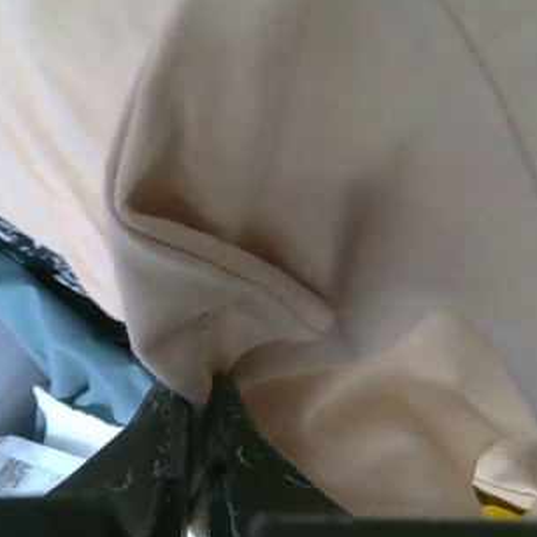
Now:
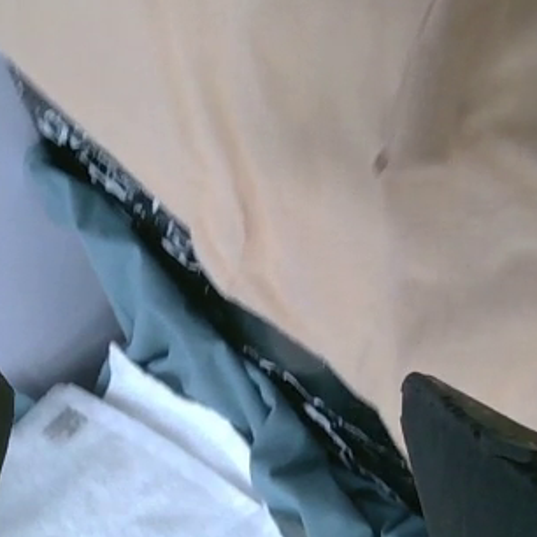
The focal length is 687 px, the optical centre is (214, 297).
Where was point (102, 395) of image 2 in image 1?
[42, 440]
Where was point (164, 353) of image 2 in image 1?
[85, 387]
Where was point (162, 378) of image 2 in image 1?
[91, 410]
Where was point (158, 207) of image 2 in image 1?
[40, 245]
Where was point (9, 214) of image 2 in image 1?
out of view
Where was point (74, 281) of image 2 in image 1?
out of view
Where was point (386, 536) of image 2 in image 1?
hidden
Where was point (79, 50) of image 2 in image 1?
out of view
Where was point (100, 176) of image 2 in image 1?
out of view
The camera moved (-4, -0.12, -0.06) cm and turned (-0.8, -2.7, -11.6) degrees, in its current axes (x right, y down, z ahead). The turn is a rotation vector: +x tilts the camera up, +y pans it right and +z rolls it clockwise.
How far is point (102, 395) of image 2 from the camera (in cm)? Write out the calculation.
In image 1: (42, 440)
Lens distortion: small
With the camera's turn undone = (42, 440) rotated by (0.8, 2.7, 11.6) degrees = (52, 395)
Shift in x = 52 - 102 = -50 px
Pixels from centre = 52 - 214 = -162 px
Depth = (focal length * move right - pixels from centre * move ahead) / shift = (687 * (-4) - (-162) * (-0.06)) / (-50) = (-2748 - 9.72) / (-50) = -2757.72 / (-50) = 55.2 cm
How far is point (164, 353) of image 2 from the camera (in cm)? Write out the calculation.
In image 1: (85, 387)
Lens distortion: small
With the camera's turn undone = (85, 387) rotated by (0.8, 2.7, 11.6) degrees = (104, 352)
Shift in x = 104 - 164 = -60 px
Pixels from centre = 104 - 214 = -110 px
Depth = (focal length * move right - pixels from centre * move ahead) / shift = (687 * (-4) - (-110) * (-0.06)) / (-60) = (-2748 - 6.6) / (-60) = -2754.6 / (-60) = 45.9 cm
